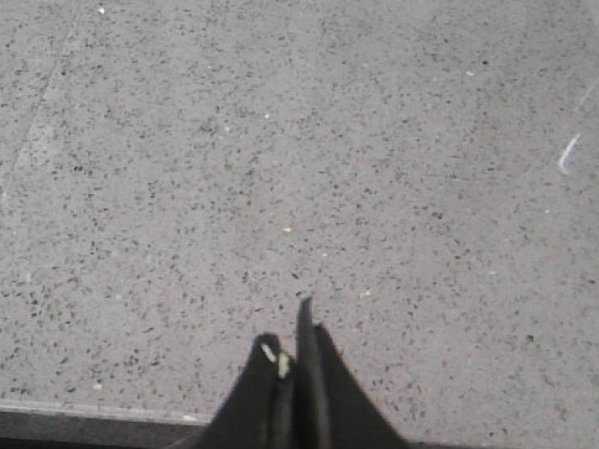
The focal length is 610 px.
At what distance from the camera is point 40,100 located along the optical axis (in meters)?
0.300

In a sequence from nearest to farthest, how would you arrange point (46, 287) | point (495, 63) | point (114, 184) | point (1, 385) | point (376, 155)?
point (1, 385), point (46, 287), point (114, 184), point (376, 155), point (495, 63)

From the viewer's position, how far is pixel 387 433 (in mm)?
80

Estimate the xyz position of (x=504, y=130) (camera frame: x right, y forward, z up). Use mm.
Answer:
(108, 325, 50)

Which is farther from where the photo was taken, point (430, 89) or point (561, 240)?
point (430, 89)

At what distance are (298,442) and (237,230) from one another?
0.571ft

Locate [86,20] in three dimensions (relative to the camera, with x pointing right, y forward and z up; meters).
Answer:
(-0.119, 0.337, 0.114)

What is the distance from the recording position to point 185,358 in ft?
0.773

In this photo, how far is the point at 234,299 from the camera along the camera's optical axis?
9.91 inches

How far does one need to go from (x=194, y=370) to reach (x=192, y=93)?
14.9 centimetres

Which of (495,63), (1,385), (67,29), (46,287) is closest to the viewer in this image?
(1,385)

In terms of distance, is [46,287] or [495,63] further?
[495,63]

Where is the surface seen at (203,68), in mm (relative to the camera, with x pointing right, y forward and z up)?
(-52, 327, 84)

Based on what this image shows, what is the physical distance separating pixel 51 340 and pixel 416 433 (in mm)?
142

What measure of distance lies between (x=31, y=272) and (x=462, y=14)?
0.289m

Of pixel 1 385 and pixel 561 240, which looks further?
pixel 561 240

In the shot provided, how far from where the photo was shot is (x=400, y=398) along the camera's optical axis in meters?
0.236

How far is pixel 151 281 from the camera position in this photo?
252 millimetres

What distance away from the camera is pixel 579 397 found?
24.5 cm

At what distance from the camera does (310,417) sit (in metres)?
0.088

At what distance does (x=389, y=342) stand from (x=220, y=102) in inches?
5.91

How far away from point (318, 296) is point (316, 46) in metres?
0.161

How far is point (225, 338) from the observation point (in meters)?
0.242
